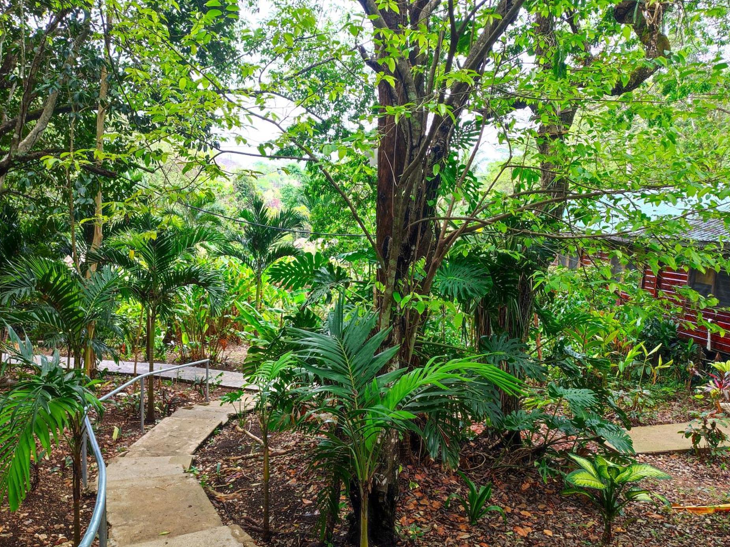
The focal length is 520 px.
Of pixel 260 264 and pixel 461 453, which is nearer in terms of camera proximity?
pixel 461 453

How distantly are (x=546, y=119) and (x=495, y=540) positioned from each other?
285cm

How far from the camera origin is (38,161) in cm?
614

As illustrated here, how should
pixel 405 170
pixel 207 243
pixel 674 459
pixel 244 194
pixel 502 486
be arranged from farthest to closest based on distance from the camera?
pixel 244 194
pixel 207 243
pixel 674 459
pixel 502 486
pixel 405 170

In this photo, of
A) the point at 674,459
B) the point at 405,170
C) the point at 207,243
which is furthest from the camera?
the point at 207,243

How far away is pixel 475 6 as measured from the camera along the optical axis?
2906 mm

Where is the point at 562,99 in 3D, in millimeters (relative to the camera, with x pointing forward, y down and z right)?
(2994, -999, 1132)

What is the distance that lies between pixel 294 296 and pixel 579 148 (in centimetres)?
615

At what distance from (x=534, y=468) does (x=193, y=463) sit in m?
3.07

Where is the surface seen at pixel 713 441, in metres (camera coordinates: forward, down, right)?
(5.48, 1.78, 3.68)

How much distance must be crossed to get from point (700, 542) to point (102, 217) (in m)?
5.23

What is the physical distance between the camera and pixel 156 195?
12.0ft

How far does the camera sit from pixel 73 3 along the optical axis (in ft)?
16.2

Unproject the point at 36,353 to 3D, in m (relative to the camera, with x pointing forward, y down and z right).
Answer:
(3.92, 0.62, -2.53)

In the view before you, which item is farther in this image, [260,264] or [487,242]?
[260,264]

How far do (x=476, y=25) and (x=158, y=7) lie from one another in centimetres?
396

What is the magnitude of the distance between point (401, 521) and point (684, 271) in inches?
123

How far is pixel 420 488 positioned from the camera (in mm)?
4162

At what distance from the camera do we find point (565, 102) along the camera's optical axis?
3.11 m

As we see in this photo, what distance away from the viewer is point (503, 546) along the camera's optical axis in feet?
11.6

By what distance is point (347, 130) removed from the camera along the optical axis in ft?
19.6

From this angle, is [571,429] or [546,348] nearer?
[571,429]

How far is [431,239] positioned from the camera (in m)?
3.76
